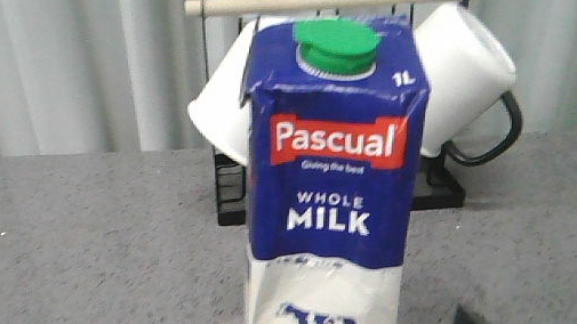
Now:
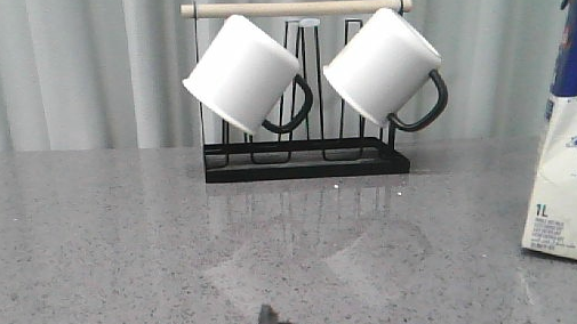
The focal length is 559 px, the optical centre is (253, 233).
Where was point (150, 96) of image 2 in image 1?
[151, 91]
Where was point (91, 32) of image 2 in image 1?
[78, 16]
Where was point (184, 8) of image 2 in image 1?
[189, 5]
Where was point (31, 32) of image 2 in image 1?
[5, 20]
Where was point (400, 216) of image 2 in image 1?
[460, 295]
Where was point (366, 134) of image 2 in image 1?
hidden
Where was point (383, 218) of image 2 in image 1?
[439, 300]
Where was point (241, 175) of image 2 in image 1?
hidden
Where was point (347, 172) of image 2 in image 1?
hidden
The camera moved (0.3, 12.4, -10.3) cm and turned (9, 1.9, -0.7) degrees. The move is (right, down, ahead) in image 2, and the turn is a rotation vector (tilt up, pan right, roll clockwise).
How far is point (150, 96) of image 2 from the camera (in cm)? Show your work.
In image 1: (151, 91)
Lens distortion: small
Corrected for the turn = (151, 91) rotated by (-9, -1.9, 0.7) degrees = (136, 180)
Disparity in y = 180 - 96 = 84 px
Pixels from centre = 180 - 233 = -53 px
Depth = (focal length · move down - pixels from centre · move ahead) / disparity = (559 · 12.4 - (-53) · (-10.3)) / 84 = (6931.6 - 545.9) / 84 = 6385.7 / 84 = 76.0 cm
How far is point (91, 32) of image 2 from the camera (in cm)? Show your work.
In image 1: (78, 16)
Lens distortion: small
Corrected for the turn = (78, 16) rotated by (-9, -1.9, 0.7) degrees = (68, 108)
Disparity in y = 108 - 32 = 76 px
Pixels from centre = 108 - 233 = -125 px
Depth = (focal length · move down - pixels from centre · move ahead) / disparity = (559 · 12.4 - (-125) · (-10.3)) / 76 = (6931.6 - 1287.5) / 76 = 5644.1 / 76 = 74.3 cm
